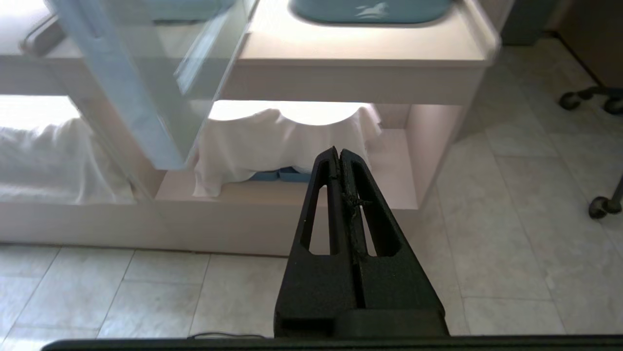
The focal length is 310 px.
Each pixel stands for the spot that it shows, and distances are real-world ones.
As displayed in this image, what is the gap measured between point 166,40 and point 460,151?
1542mm

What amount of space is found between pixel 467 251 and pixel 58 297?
162.4 centimetres

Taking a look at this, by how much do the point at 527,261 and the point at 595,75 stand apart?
1499 millimetres

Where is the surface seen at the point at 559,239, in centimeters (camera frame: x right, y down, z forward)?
(102.5, 25.9, 129.8)

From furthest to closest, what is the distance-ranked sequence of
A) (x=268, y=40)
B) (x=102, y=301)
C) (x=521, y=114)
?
(x=521, y=114) > (x=102, y=301) > (x=268, y=40)

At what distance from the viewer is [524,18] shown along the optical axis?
206.5 centimetres

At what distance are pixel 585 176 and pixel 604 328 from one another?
723 millimetres

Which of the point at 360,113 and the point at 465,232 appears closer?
the point at 360,113

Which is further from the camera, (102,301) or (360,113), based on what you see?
(102,301)

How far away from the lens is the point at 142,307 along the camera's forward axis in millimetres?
1186

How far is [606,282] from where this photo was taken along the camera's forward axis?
1.19 meters

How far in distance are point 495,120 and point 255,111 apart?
1444 mm

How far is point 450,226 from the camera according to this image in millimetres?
1348

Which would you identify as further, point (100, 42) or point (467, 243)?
point (467, 243)

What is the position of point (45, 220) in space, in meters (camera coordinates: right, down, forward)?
(-0.977, 0.157, 1.151)

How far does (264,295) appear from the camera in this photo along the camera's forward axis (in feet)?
3.94

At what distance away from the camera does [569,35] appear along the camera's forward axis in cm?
213.8

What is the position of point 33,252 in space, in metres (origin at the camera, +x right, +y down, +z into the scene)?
(-1.182, 0.318, 1.333)

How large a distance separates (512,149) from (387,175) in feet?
3.17

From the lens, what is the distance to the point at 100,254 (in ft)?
4.33

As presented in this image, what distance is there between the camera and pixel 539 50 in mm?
2097

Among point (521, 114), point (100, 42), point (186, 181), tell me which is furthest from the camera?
point (521, 114)

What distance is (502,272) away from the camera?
1.22 meters
